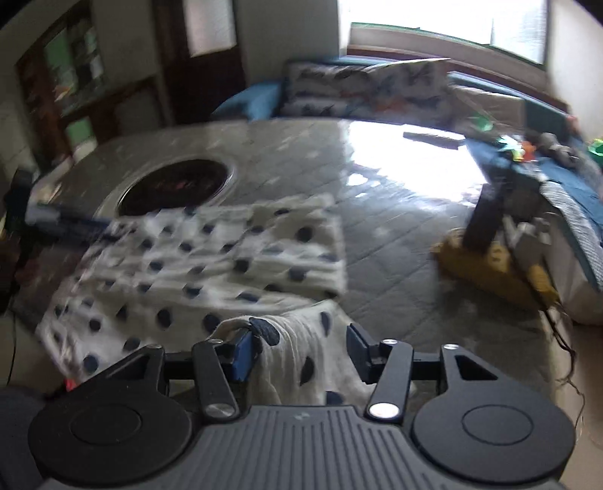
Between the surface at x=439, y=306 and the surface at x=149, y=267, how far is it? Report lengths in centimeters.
My estimate is 33.4 centimeters.
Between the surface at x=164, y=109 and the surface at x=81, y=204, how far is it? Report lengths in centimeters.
My estimate is 224.3 centimeters.
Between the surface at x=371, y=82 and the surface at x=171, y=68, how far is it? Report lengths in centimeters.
My estimate is 182.8 centimeters.
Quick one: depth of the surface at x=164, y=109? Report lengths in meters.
Looks like 2.067 meters.
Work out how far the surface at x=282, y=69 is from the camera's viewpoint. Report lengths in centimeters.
157.6 centimeters from the camera.
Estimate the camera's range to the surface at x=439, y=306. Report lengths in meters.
Close to 0.266 meters.
